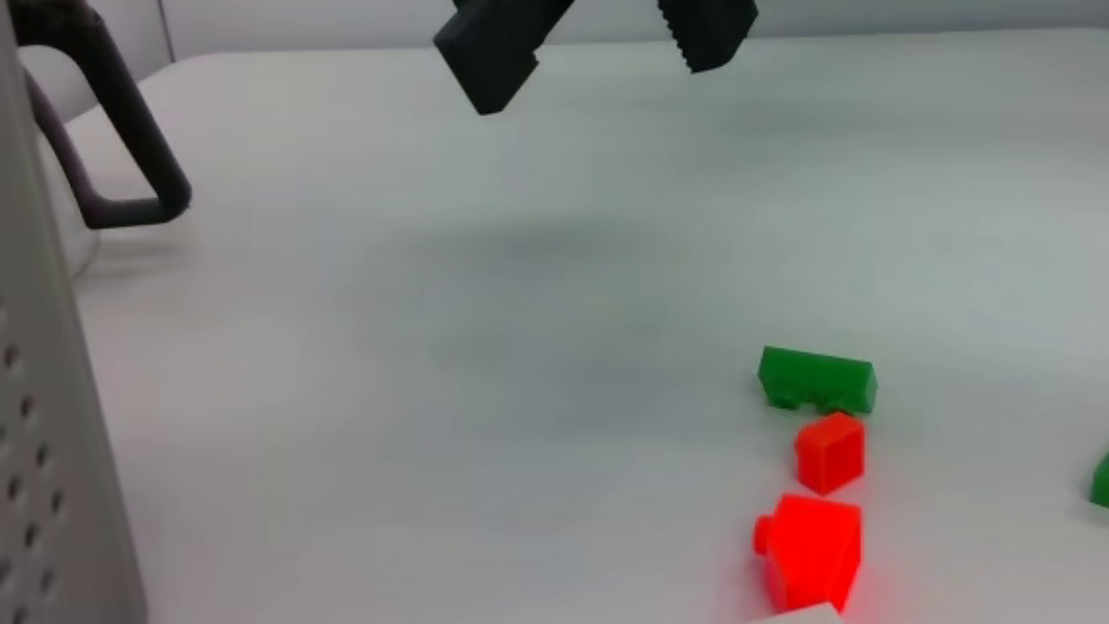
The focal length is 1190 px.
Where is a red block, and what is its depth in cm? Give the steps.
Pixel: (810, 536)
Endpoints: (759, 553), (859, 553)
Apparent size = 859 - 759 = 100 px
Real size ≈ 2.3 cm
Depth = focal length · real size / apparent size = 1190 · 2.3 / 100 = 27.4 cm
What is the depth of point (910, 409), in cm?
34.5
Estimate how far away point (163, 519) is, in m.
0.32
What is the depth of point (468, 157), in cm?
57.0
